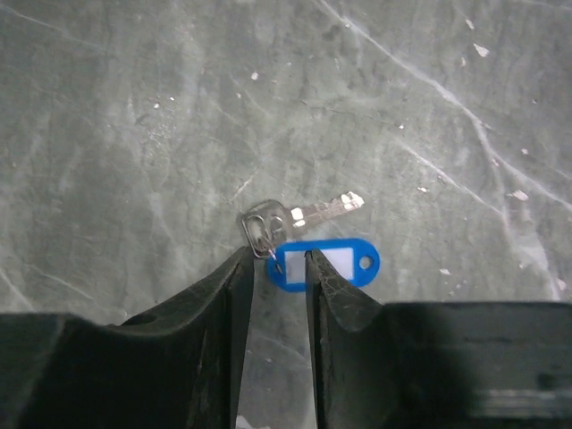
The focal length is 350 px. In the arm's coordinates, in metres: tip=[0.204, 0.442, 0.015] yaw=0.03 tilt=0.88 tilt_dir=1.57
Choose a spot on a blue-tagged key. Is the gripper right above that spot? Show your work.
Blue-tagged key: pixel (344, 256)
Where the gripper would land: (285, 250)
Error right in the picture ≈ 0.026 m
Error up in the picture ≈ -0.002 m
Picture right, in the arm's axes = (cos(yaw), sin(yaw)) = (cos(0.03), sin(0.03)) = (1.000, 0.030)
Picture up, in the arm's axes = (-sin(yaw), cos(yaw)) = (-0.030, 1.000)
Move = error right × picture right + error up × picture up = 0.026 × (1.000, 0.030) + (-0.002) × (-0.030, 1.000) = (0.026, -0.001) m
New position = tip + move = (0.204, 0.442) + (0.026, -0.001) = (0.230, 0.441) m
Length of the move = √(0.026² + (-0.001)²) = 0.026 m
Lined up (within 0.02 m)? 0.026 ≥ 0.02, so no
